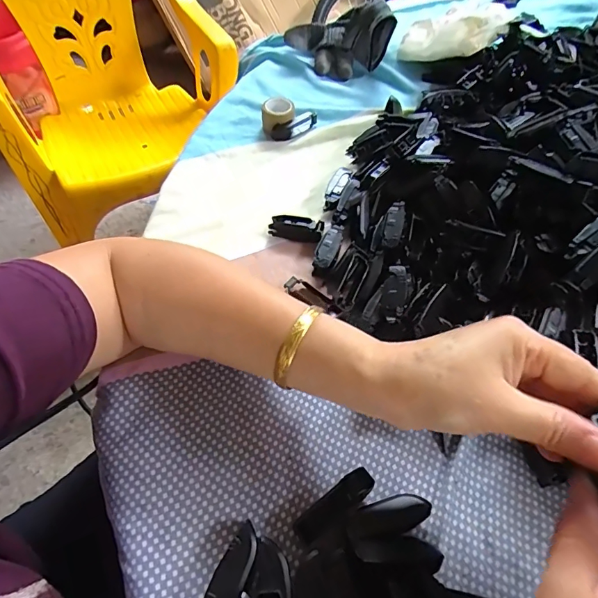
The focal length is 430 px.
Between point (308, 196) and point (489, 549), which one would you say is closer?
point (489, 549)

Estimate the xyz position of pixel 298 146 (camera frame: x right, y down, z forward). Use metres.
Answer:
(0.000, -0.165, 0.459)

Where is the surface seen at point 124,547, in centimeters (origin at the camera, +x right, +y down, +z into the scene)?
(-10.6, 15.1, 25.8)

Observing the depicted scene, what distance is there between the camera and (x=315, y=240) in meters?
0.374

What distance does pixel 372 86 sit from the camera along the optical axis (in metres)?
0.535

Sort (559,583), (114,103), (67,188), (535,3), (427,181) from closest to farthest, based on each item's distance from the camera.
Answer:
(559,583) → (427,181) → (535,3) → (67,188) → (114,103)

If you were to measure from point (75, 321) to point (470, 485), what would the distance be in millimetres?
267

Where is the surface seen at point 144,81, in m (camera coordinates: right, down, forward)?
(-0.464, -0.655, 1.282)

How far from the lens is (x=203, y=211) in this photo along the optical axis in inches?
16.01

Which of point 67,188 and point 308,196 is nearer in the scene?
point 308,196

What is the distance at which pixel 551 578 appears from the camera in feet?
0.587

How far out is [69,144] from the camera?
1.188m

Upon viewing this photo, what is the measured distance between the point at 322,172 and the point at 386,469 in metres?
0.285

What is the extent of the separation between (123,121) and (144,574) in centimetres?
128.1

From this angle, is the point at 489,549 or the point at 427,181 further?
the point at 427,181

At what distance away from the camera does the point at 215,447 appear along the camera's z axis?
11.27 inches

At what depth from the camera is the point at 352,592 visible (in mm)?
228

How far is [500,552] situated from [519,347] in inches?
5.69

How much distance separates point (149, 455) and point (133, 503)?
1.15 inches

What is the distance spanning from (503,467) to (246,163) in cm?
35.2

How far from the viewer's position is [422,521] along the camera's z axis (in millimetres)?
266

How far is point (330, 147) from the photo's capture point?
0.459 m

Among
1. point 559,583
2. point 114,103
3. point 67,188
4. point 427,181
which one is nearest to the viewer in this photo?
point 559,583
